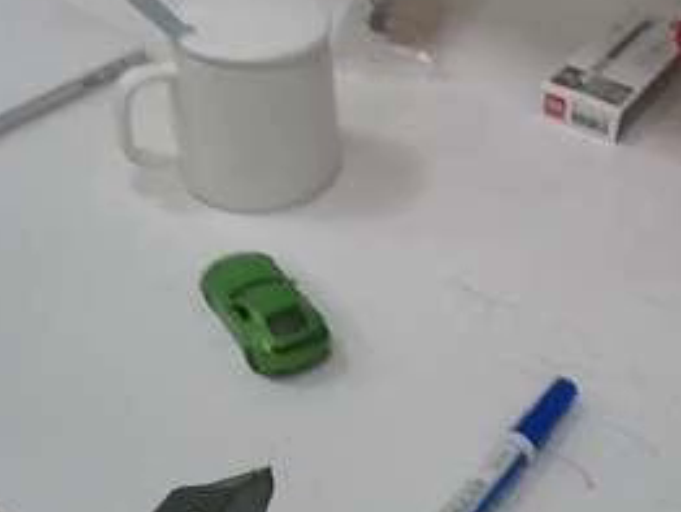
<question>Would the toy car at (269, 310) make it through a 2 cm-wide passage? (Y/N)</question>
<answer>N</answer>
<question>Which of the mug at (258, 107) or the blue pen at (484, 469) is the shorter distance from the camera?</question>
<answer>blue pen</answer>
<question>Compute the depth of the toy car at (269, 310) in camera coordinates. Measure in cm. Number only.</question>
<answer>46.8</answer>
